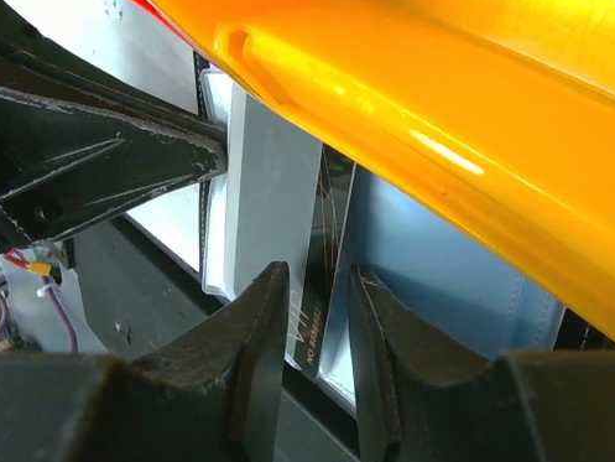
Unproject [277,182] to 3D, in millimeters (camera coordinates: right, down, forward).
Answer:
(-10, -16, 158)

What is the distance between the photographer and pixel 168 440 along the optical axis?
4.9cm

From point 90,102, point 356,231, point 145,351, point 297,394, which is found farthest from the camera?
point 145,351

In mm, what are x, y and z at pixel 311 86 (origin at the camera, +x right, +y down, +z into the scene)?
(1, -24, 81)

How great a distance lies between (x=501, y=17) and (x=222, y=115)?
117 millimetres

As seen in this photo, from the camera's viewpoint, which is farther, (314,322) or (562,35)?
(314,322)

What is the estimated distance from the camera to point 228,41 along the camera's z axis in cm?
8.9

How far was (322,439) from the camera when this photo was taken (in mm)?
204

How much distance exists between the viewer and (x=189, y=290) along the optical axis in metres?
0.269

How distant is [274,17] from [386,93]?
0.032 metres

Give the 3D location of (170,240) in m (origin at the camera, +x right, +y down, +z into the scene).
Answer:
(-0.072, 0.005, 0.260)

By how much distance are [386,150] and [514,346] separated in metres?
0.065

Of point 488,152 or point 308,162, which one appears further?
point 308,162

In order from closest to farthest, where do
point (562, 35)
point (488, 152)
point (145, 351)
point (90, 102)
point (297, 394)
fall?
1. point (488, 152)
2. point (562, 35)
3. point (90, 102)
4. point (297, 394)
5. point (145, 351)

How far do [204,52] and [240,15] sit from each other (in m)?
0.011

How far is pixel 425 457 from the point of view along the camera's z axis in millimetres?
58

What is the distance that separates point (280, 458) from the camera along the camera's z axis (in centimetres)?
23.6

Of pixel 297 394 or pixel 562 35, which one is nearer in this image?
pixel 562 35

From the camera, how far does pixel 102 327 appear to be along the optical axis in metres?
0.398

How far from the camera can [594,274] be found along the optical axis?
0.061 m

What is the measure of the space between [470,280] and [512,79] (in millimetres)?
55

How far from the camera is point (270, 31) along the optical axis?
0.281 ft

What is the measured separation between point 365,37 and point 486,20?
0.097ft
